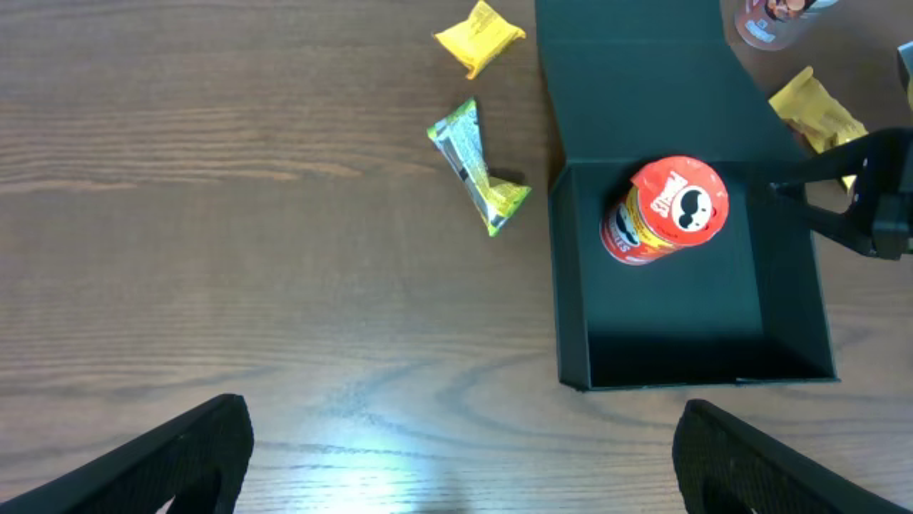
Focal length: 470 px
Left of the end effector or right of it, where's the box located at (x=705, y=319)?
right
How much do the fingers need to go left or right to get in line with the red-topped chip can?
right by 160 mm
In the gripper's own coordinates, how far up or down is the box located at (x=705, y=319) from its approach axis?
down by 171 mm
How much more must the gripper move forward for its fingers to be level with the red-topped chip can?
~258 mm
